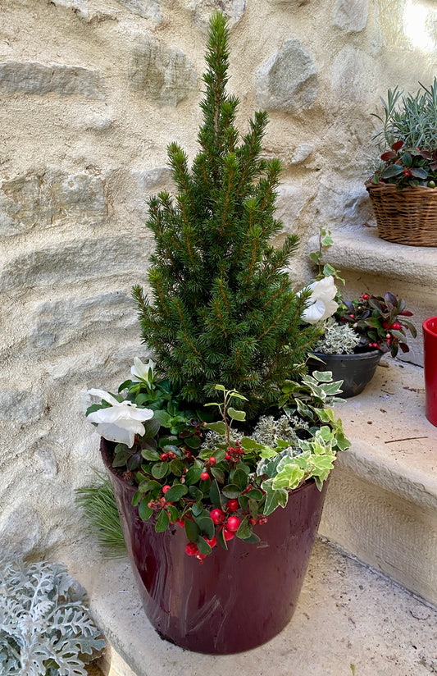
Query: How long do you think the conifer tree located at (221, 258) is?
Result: My estimate is 42.4 centimetres.
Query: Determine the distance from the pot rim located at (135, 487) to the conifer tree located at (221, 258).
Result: roughly 27.7 centimetres
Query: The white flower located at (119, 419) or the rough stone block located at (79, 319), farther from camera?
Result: The rough stone block lies farther out.
